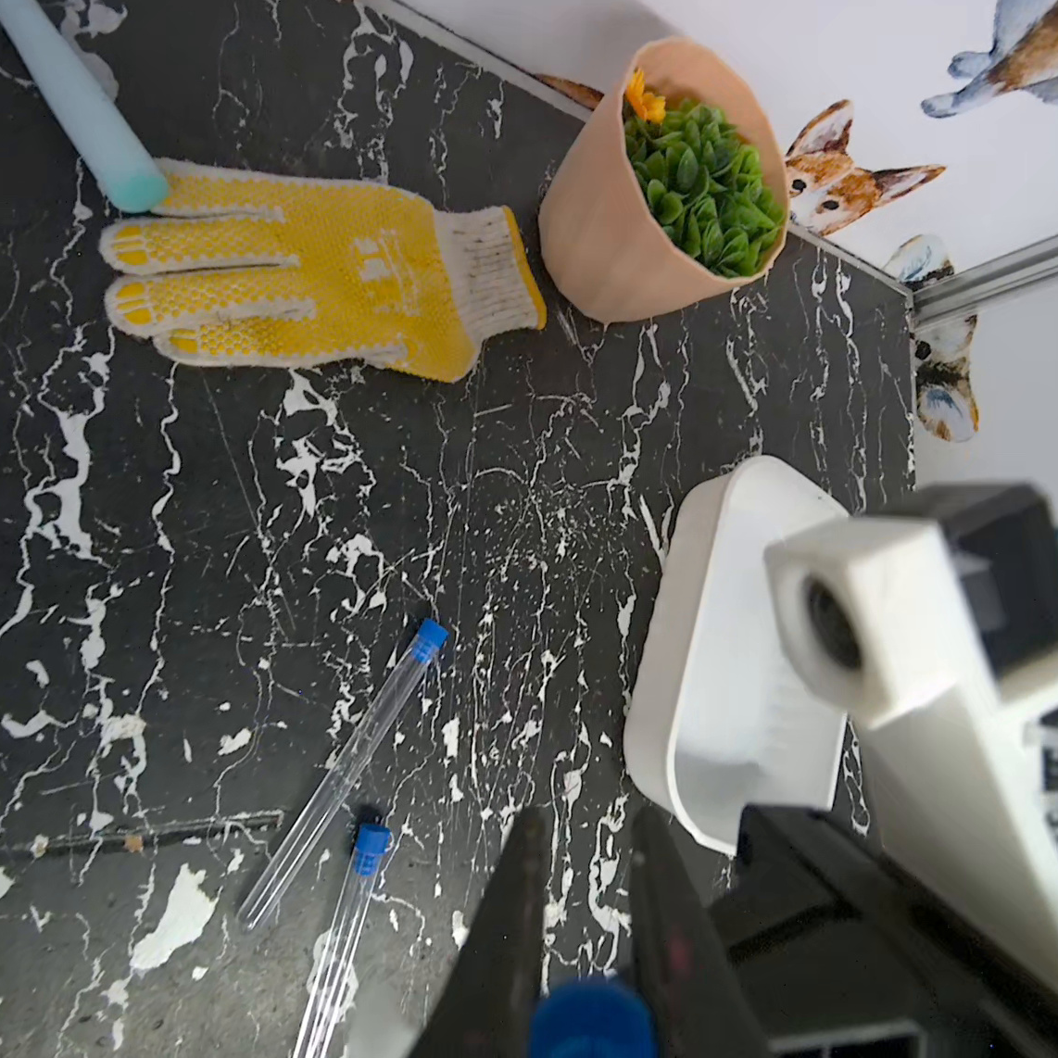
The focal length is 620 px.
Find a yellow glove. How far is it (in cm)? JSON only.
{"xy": [298, 272], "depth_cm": 32.9}
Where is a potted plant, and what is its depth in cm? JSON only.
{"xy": [625, 272], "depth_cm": 37.5}
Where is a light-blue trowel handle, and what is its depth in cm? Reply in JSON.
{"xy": [113, 152], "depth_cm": 28.0}
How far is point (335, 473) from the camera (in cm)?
34.6
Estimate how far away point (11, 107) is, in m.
0.285
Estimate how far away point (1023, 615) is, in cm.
11.2
